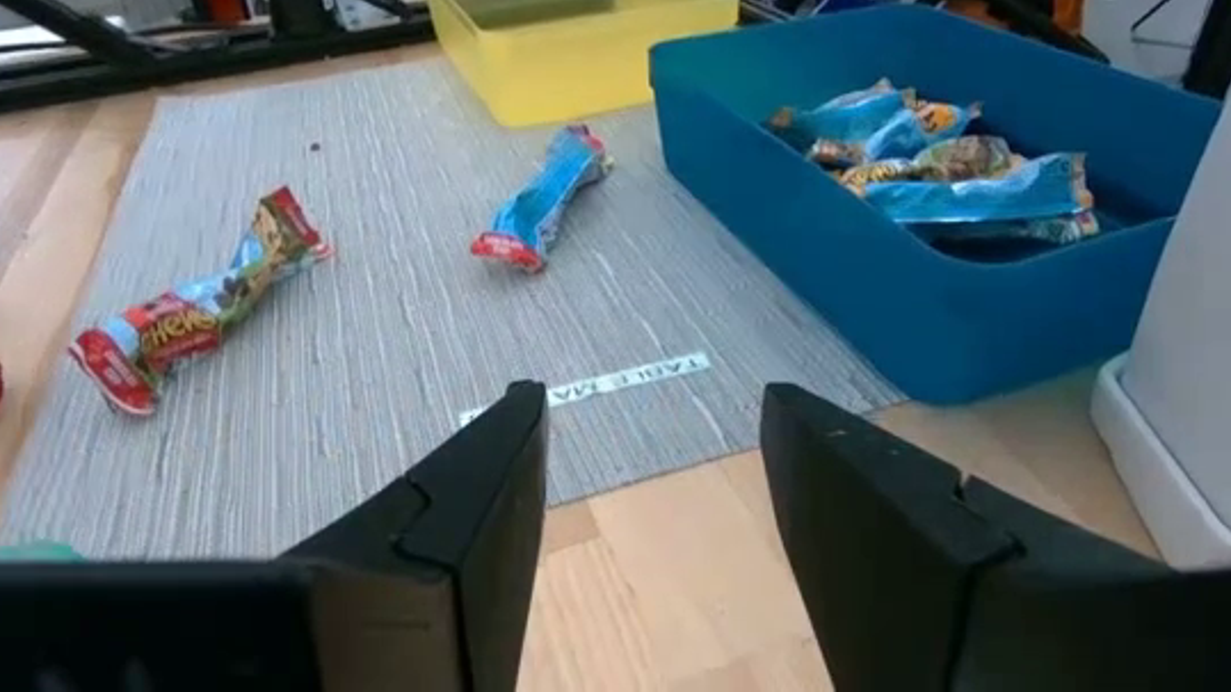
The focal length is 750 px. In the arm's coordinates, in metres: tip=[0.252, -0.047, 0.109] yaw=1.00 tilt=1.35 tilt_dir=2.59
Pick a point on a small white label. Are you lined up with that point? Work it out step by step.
Small white label: at (686, 364)
Going straight down, the gripper lands: below the picture
Error right in the picture ≈ 0.020 m
Error up in the picture ≈ 0.147 m
Picture right, in the arm's axes = (cos(yaw), sin(yaw)) = (cos(1.00), sin(1.00)) = (0.540, 0.841)
Picture up, in the arm's axes = (-sin(yaw), cos(yaw)) = (-0.841, 0.540)
Move = error right × picture right + error up × picture up = 0.020 × (0.540, 0.841) + 0.147 × (-0.841, 0.540) = (-0.113, 0.096) m
New position = tip + move = (0.252, -0.047) + (-0.113, 0.096) = (0.139, 0.049) m
Length of the move = √((-0.113)² + 0.096²) = 0.148 m
Lined up (within 0.02 m)? 0.148 ≥ 0.02, so no
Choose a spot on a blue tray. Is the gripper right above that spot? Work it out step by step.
Blue tray: at (971, 327)
Going straight down, the gripper lands: below the picture
Error right in the picture ≈ 0.108 m
Error up in the picture ≈ 0.111 m
Picture right, in the arm's axes = (cos(yaw), sin(yaw)) = (cos(1.00), sin(1.00)) = (0.540, 0.841)
Picture up, in the arm's axes = (-sin(yaw), cos(yaw)) = (-0.841, 0.540)
Move = error right × picture right + error up × picture up = 0.108 × (0.540, 0.841) + 0.111 × (-0.841, 0.540) = (-0.035, 0.151) m
New position = tip + move = (0.252, -0.047) + (-0.035, 0.151) = (0.217, 0.104) m
Length of the move = √((-0.035)² + 0.151²) = 0.155 m
Lined up (within 0.02 m)? 0.155 ≥ 0.02, so no
